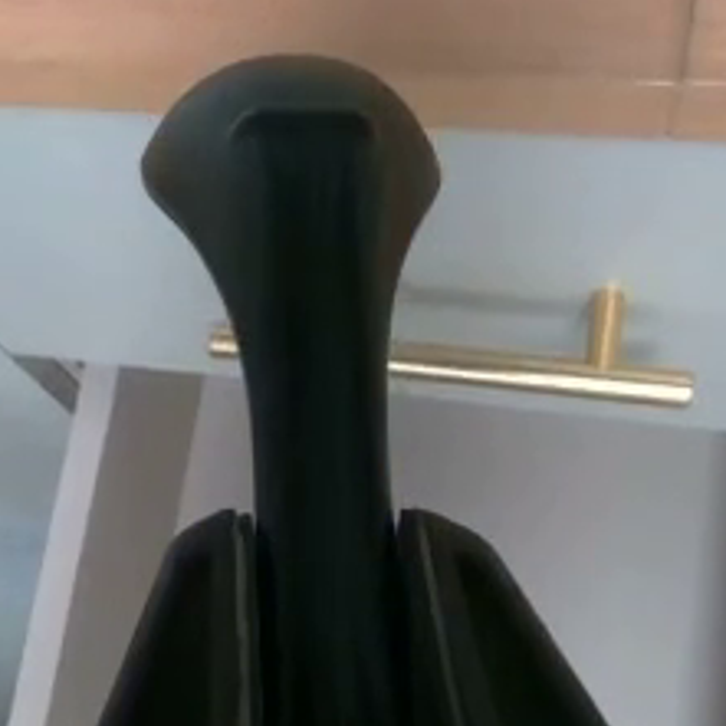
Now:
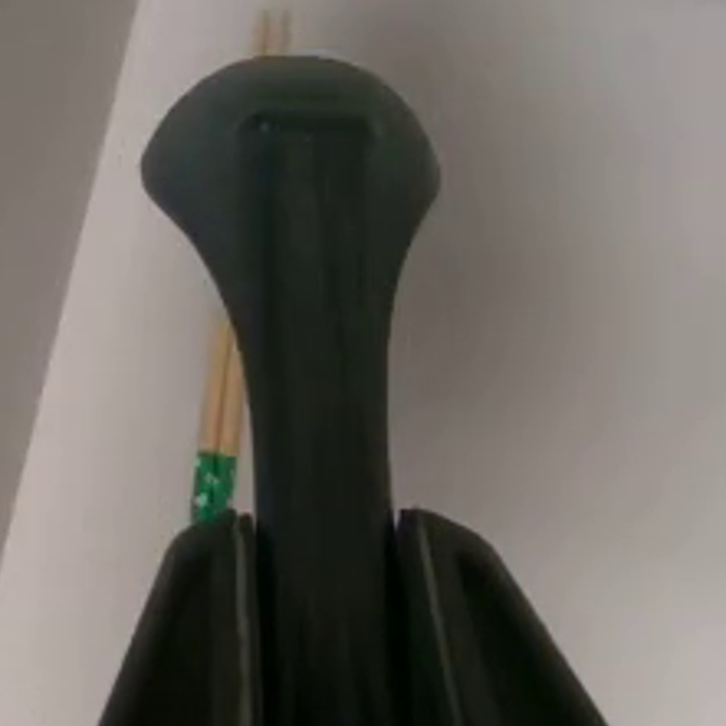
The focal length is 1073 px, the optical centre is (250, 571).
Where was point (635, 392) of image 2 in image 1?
[539, 601]
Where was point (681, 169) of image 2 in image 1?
[558, 461]
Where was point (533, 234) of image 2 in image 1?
[470, 503]
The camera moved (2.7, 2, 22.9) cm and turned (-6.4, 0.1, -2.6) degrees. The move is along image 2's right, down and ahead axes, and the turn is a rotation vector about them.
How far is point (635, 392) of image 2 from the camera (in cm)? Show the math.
Match in image 1: (539, 601)
Lens distortion: small
Corrected for the turn = (539, 601) rotated by (6.4, -0.1, 2.6) degrees = (539, 494)
Disparity in y = 494 - 392 = 102 px
Pixels from centre = 494 - 571 = -77 px
Depth = (focal length * move down - pixels from centre * move ahead) / disparity = (1073 * 2 - (-77) * 22.9) / 102 = (2146 - (-1763.3)) / 102 = 3909.3 / 102 = 38.3 cm
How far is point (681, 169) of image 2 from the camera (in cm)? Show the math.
Match in image 1: (558, 461)
Lens distortion: small
Corrected for the turn = (558, 461) rotated by (6.4, -0.1, 2.6) degrees = (569, 353)
Disparity in y = 353 - 169 = 184 px
Pixels from centre = 353 - 571 = -218 px
Depth = (focal length * move down - pixels from centre * move ahead) / disparity = (1073 * 2 - (-218) * 22.9) / 184 = (2146 - (-4992.2)) / 184 = 7138.2 / 184 = 38.8 cm
